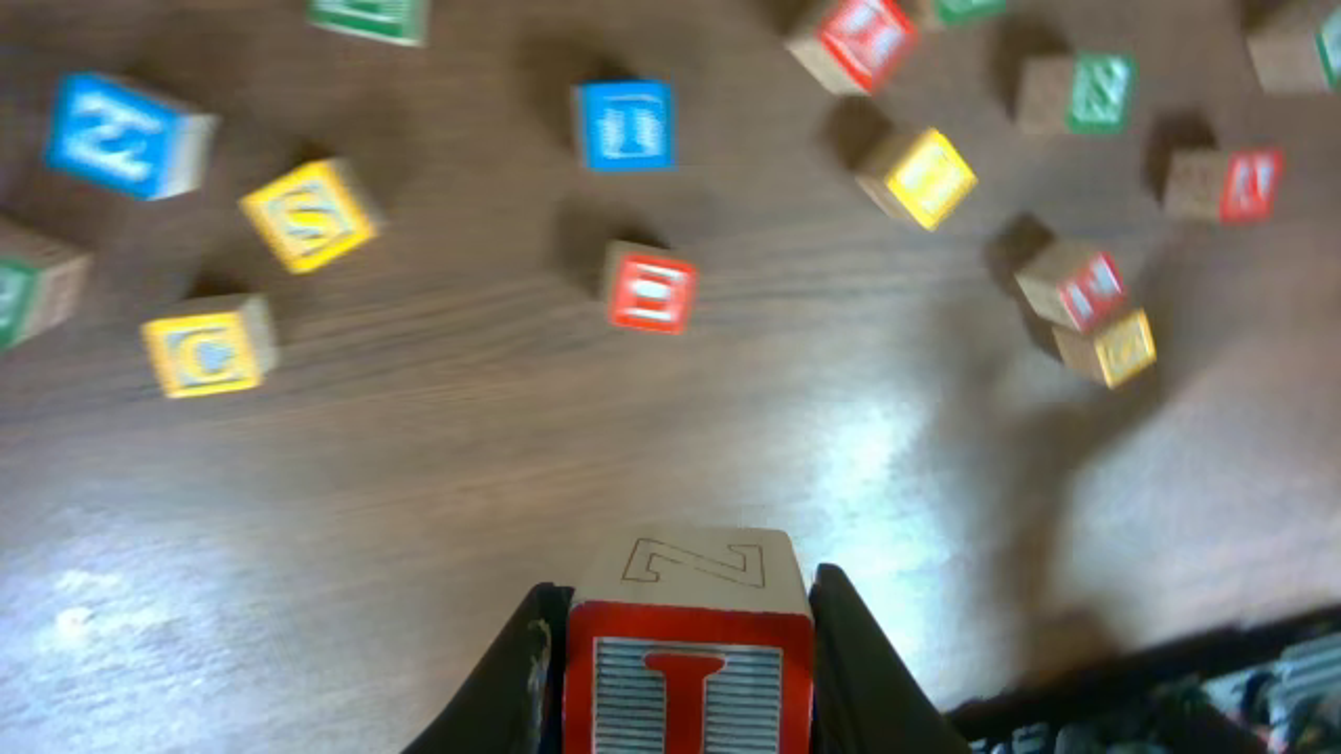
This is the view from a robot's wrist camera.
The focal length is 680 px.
1. What's the grasp width for the blue cube @ column 625, row 107? Measure in cm.
3.6 cm
2. Tell me the distance from the viewpoint to the blue cube @ column 625, row 107. Measure in cm.
25.1 cm
